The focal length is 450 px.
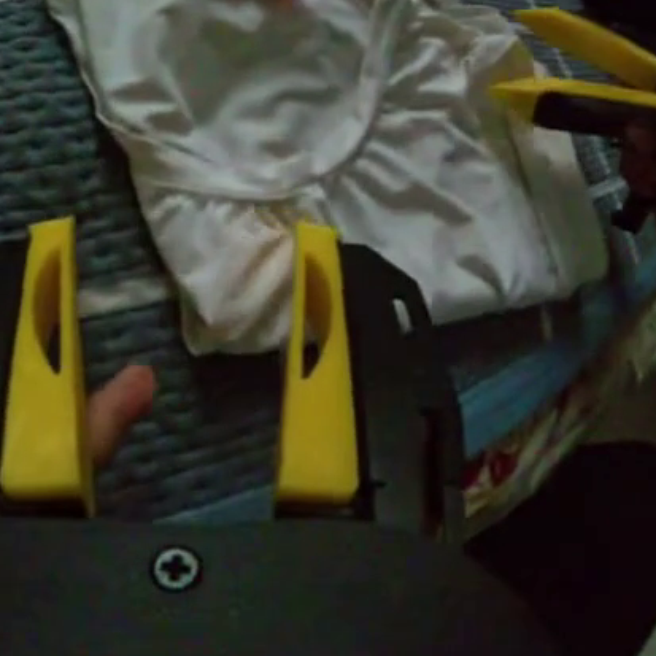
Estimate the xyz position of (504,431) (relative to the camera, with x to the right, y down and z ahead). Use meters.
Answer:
(0.121, 0.071, 0.302)

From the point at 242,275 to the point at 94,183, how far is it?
0.084 m

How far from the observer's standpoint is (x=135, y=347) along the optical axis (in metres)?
0.190

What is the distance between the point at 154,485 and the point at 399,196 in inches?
7.79

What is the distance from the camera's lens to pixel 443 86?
27.4 centimetres

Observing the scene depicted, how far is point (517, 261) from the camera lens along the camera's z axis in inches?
11.48

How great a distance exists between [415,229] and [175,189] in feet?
0.458

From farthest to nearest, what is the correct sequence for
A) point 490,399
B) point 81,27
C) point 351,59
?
point 490,399 → point 351,59 → point 81,27

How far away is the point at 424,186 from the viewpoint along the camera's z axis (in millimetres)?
259

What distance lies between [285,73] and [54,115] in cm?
13.1

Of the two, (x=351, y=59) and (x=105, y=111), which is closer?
(x=105, y=111)

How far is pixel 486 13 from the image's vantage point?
310 millimetres

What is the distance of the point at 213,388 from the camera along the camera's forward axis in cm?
20.8

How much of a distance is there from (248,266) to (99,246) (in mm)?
70

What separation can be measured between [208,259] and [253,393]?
0.228ft

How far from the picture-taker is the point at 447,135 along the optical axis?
276mm

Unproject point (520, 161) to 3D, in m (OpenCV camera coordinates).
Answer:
(0.146, -0.111, 0.308)

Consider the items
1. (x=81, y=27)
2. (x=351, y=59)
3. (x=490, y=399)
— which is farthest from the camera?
(x=490, y=399)

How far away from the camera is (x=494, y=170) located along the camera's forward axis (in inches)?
11.58

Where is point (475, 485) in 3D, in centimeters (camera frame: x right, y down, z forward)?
(10.6, 11.0, 31.1)

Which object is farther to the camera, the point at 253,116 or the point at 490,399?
the point at 490,399

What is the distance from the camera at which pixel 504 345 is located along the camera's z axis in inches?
12.25
